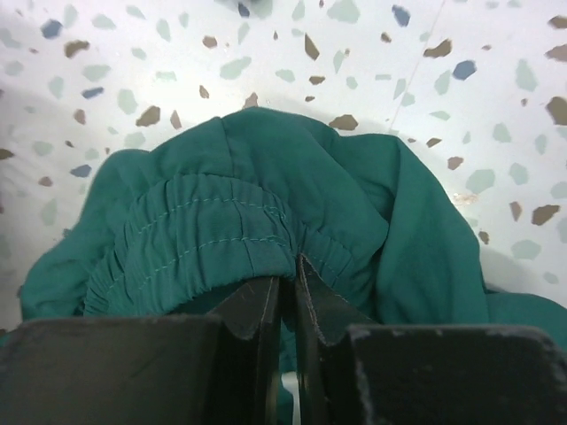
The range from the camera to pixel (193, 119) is 0.249 meters.
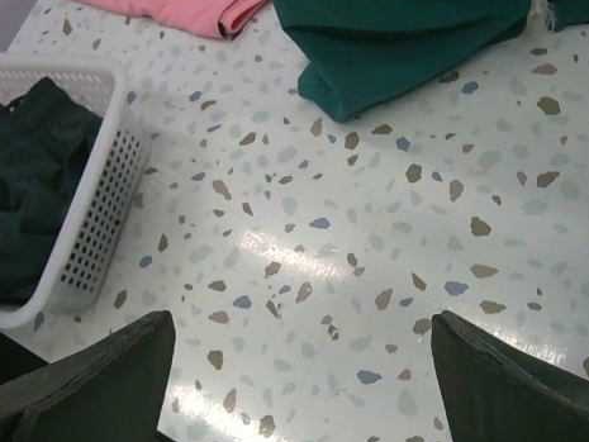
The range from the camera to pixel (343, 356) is 0.415 meters.
